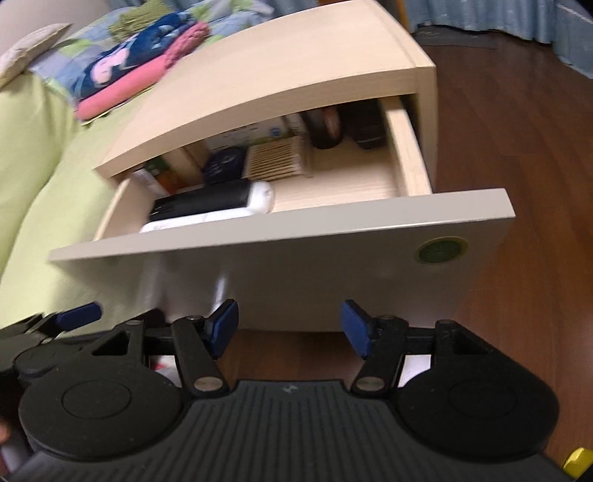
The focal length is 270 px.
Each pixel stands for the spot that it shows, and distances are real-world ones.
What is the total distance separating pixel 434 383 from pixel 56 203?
77.8cm

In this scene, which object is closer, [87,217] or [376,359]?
[376,359]

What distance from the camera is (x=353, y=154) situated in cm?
31.0

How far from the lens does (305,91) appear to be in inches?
7.50

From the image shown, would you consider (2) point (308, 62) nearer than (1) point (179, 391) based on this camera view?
No

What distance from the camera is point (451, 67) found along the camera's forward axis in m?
0.898

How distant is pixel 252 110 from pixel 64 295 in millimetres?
433

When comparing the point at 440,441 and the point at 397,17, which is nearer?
the point at 440,441

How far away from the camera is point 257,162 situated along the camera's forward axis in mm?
328

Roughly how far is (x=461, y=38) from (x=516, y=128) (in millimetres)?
844

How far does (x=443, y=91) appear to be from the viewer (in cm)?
82.8

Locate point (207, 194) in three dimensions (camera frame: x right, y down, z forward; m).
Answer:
(-0.099, -0.049, 0.311)

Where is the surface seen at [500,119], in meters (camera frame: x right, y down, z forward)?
(0.699, -0.394, 0.670)

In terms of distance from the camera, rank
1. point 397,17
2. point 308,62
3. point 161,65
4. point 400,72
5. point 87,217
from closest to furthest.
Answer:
point 400,72
point 308,62
point 87,217
point 161,65
point 397,17

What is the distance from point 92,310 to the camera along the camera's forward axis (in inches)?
8.22

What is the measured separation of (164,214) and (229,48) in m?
0.267

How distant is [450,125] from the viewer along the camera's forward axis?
727 mm

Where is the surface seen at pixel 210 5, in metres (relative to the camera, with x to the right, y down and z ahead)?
(-0.425, -1.210, 1.021)

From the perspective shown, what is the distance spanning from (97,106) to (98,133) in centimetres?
20.8

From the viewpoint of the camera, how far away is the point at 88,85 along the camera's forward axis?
26.72 inches

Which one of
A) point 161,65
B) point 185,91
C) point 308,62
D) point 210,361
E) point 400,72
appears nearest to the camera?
point 210,361

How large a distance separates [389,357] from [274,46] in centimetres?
33.4

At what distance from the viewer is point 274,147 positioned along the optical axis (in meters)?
0.331
